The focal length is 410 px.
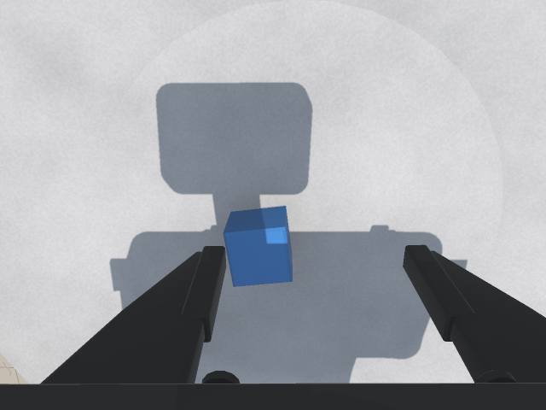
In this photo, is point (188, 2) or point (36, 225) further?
point (36, 225)

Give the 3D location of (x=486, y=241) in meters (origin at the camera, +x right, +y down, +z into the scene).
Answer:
(0.071, 0.012, 0.135)

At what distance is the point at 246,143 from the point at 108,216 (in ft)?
0.175

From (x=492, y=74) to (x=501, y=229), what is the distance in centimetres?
5.0

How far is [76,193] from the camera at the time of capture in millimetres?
133

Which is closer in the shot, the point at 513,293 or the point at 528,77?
the point at 528,77

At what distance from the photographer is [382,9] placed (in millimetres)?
111

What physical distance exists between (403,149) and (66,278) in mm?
120

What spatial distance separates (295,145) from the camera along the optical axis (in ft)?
0.415

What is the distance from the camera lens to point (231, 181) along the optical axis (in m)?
0.131

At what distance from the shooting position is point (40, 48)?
112 millimetres

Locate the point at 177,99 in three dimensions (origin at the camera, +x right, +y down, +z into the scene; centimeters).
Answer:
(-2.8, -3.2, 12.3)

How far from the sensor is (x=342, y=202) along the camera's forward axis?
133 millimetres

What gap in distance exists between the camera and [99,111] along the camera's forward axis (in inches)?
4.87

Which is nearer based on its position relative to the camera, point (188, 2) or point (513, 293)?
point (188, 2)

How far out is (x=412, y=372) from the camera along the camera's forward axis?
153 mm

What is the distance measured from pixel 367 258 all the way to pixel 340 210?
0.020 metres
